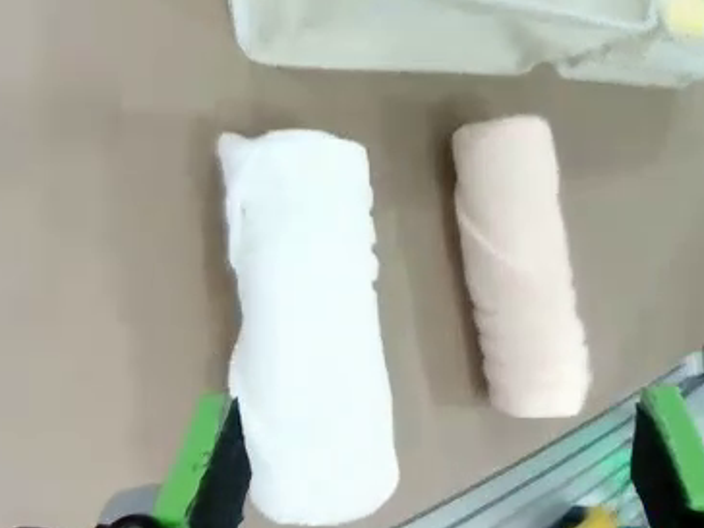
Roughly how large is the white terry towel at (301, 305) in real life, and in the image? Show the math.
True size ~ 20.2 cm
Edge pixels: (285, 132), (322, 525)
Size in pixels = sqrt((322 - 285)**2 + (525 - 132)**2) = 395 px
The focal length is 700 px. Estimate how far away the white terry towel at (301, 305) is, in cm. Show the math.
Distance = focal length * true size / size in pixels = 700 * 20.2 / 395 = 35.8 cm
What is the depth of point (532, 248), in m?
0.471
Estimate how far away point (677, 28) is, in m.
0.655
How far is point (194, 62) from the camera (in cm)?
38.1
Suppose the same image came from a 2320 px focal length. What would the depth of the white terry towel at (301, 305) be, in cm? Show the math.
Distance = focal length * true size / size in pixels = 2320 * 20.2 / 395 = 118.6 cm
